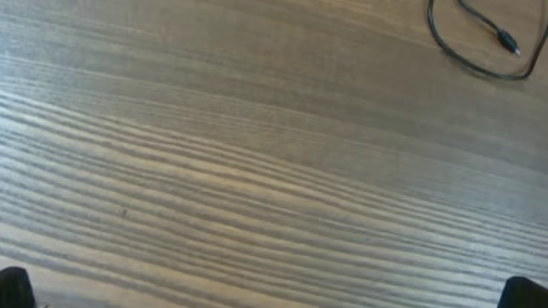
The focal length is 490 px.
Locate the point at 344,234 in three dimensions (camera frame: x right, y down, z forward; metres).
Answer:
(0.052, 0.058, 0.358)

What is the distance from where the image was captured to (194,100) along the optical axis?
0.337 metres

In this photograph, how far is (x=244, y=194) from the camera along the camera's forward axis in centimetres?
34.1

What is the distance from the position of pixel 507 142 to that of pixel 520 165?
0.023 metres

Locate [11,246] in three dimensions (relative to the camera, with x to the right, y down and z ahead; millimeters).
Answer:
(-163, 57, 300)

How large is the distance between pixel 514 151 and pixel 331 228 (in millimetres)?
176

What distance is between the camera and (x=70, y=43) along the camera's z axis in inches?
12.56

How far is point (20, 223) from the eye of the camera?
0.302 meters

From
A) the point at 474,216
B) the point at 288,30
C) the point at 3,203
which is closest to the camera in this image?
the point at 3,203

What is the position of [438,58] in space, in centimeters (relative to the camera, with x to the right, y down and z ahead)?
(13.5, -7.9, 39.3)

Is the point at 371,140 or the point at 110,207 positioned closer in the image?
the point at 110,207

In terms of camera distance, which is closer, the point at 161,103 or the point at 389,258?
the point at 161,103

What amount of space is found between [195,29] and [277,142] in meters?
0.100

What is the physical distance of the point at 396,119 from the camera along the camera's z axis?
0.378 m

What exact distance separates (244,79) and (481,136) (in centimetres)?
20.2

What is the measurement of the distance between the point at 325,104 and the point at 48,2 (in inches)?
8.13

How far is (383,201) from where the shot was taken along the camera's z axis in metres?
0.368

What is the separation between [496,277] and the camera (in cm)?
38.8

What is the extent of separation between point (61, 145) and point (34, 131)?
1.9 centimetres

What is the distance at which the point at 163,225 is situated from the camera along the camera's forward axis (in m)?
0.325

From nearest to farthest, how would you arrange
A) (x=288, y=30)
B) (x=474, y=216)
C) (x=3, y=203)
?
(x=3, y=203), (x=288, y=30), (x=474, y=216)

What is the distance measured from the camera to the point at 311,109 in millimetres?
360

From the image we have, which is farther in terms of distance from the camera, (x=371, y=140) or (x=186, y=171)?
(x=371, y=140)
